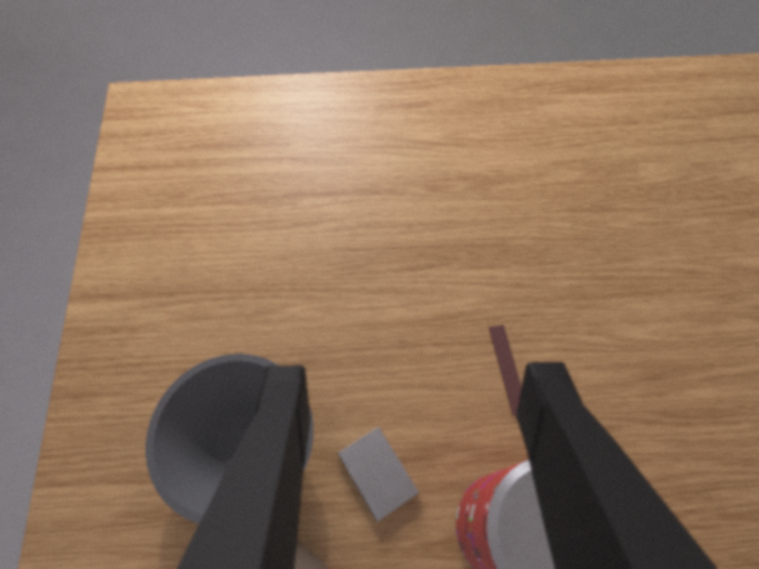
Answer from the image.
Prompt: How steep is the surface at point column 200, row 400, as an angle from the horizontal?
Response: Approximately 58 deg.

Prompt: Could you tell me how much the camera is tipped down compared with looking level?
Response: Approximately 67 deg.

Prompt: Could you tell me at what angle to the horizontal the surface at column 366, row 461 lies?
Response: Approximately 0 deg.

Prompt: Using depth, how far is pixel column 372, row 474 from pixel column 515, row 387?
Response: Approximately 12 cm.

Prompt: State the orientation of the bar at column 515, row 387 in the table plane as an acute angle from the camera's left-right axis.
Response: Approximately 80 deg.

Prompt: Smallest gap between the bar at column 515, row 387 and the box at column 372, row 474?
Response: Approximately 8 cm.

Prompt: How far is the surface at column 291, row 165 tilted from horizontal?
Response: Approximately 0 deg.

